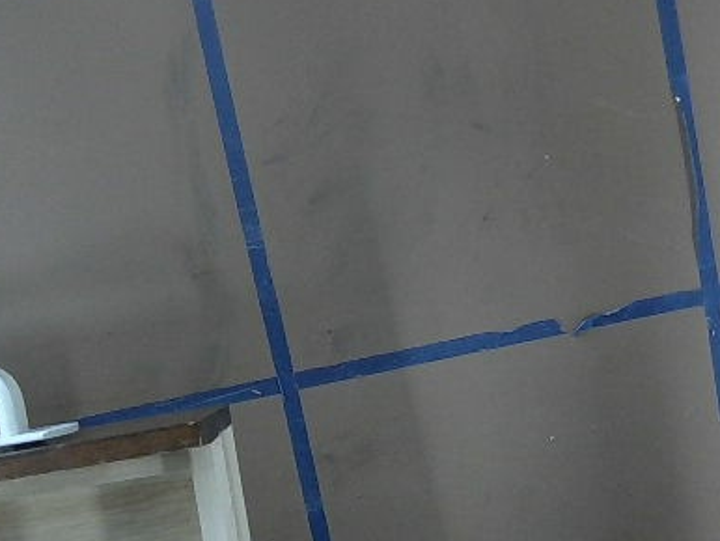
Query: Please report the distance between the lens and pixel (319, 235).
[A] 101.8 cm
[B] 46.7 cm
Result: B
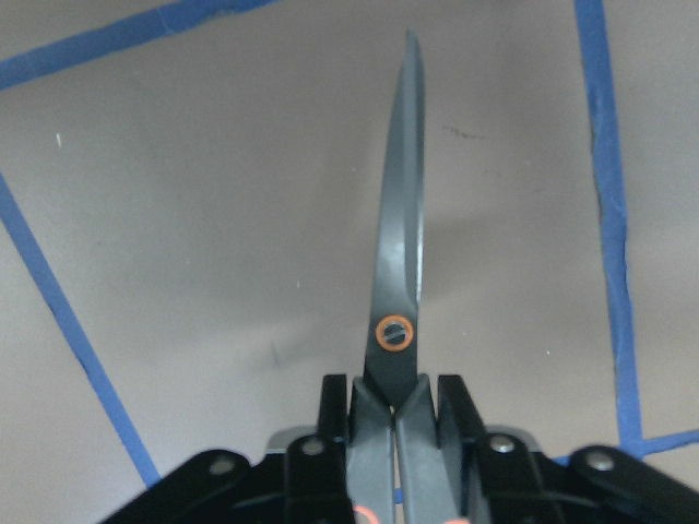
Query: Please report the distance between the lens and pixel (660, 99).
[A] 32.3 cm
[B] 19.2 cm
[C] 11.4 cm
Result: B
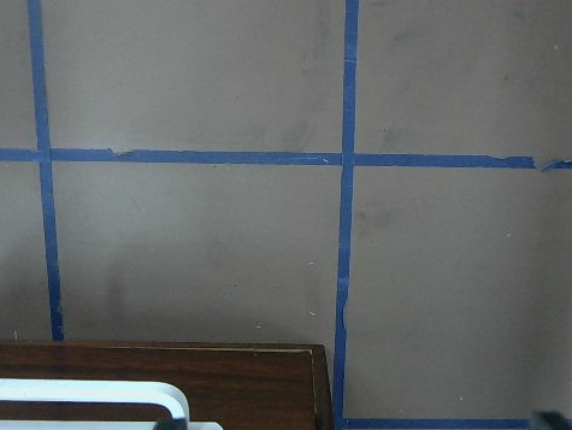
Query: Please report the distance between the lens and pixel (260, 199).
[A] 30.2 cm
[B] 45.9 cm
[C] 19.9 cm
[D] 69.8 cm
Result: B
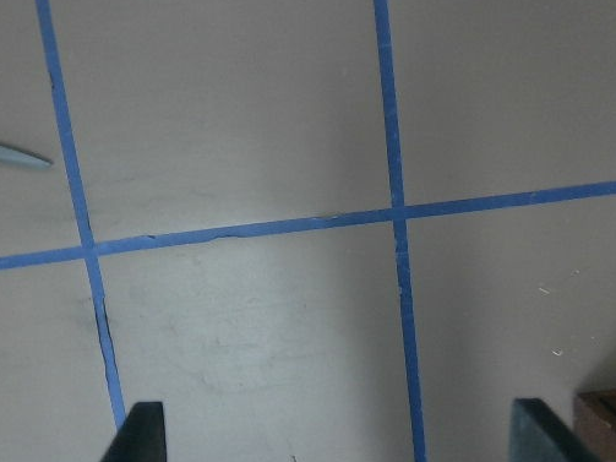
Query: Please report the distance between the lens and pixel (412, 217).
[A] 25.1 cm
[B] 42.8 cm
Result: B
